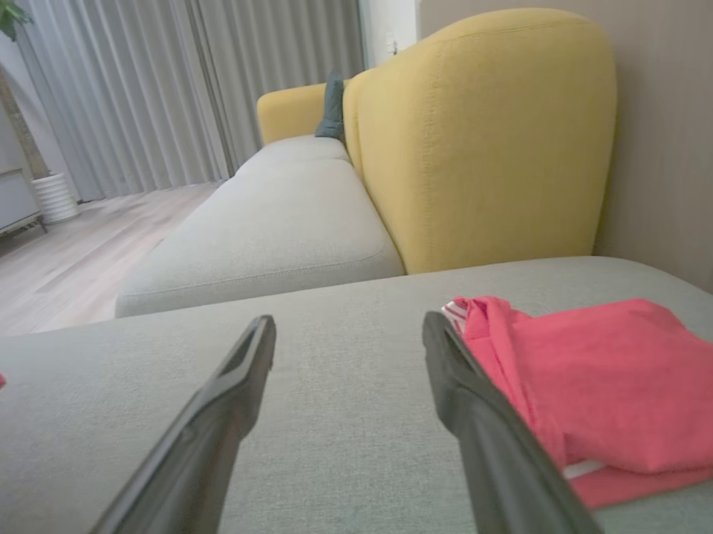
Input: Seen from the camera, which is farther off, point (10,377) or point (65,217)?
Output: Point (65,217).
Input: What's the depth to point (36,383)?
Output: Approximately 36.3 centimetres.
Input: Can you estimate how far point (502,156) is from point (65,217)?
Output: Approximately 364.1 centimetres.
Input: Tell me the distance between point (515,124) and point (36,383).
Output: Approximately 67.6 centimetres.
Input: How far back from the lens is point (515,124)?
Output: Approximately 53.6 centimetres.
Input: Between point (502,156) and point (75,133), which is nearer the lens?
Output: Point (502,156).
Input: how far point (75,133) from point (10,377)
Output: Approximately 412.9 centimetres.
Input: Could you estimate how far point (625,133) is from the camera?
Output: Approximately 57.6 centimetres.
